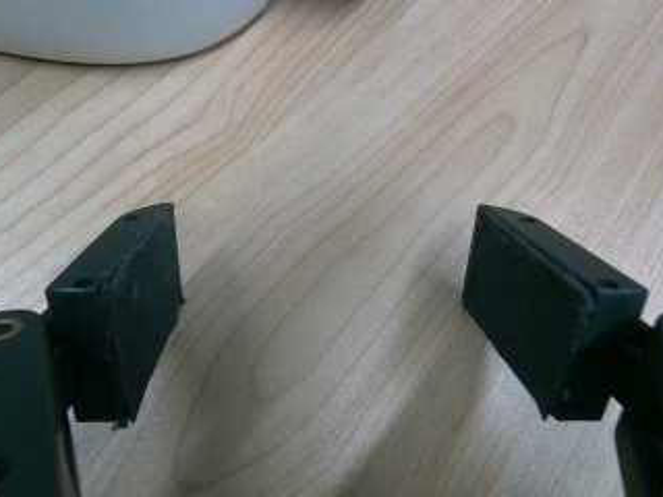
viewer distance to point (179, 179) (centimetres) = 11.6
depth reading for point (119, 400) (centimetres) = 6.7
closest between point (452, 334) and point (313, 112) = point (452, 334)
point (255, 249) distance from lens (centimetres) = 10.9
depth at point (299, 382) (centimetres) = 9.6
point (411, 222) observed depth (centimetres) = 11.5
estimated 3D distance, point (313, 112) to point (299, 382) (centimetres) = 7.5
